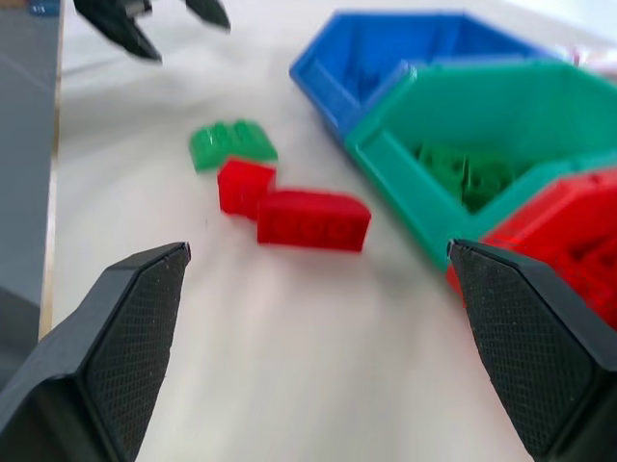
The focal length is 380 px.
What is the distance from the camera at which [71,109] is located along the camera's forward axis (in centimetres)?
31.4

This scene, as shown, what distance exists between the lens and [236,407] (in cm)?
15.8

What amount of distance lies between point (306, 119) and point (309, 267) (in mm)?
166

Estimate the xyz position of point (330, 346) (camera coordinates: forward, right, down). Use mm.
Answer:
(182, 13, 56)

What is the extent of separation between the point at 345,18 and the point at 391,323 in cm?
25.2

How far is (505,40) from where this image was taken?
0.304 meters

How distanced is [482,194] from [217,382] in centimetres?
18.9

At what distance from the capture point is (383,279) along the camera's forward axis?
213 mm

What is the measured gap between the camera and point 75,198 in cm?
23.8

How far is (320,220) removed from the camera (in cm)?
21.2

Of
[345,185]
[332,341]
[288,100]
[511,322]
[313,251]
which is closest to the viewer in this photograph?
[511,322]

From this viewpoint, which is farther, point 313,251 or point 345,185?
point 345,185

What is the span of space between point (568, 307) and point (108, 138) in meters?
0.308

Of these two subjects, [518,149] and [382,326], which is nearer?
[382,326]

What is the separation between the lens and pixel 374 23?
32.2 centimetres

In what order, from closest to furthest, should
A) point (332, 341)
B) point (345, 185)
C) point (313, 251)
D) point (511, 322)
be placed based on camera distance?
point (511, 322), point (332, 341), point (313, 251), point (345, 185)

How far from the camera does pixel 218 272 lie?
0.208m

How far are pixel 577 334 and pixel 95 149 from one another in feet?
0.991

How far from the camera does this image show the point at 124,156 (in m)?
0.275

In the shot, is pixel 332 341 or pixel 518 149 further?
pixel 518 149

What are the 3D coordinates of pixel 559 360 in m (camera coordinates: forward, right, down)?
(0.062, 0.042, 0.022)

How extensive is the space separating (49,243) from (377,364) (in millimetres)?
188

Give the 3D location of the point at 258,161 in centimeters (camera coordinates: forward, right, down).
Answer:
(28.0, -3.2, -5.0)
